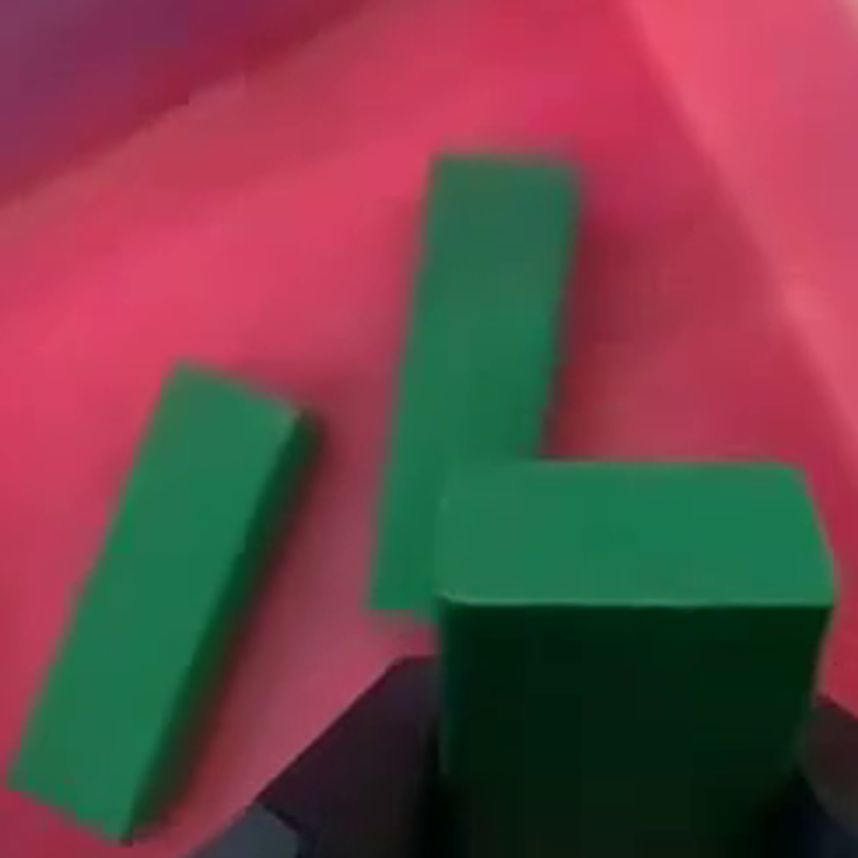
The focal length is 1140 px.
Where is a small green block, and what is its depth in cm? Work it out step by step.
Pixel: (506, 201)
Edges: (401, 376), (546, 400)
Span in the image = √((546 − 401)² + (400 − 376)²) = 147 px
Physical span ≈ 2.2 cm
Depth = focal length × physical span / span in the image = 1140 × 2.2 / 147 = 17.1 cm
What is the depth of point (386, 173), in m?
0.20
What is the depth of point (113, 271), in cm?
20.6
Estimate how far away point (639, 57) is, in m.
0.19
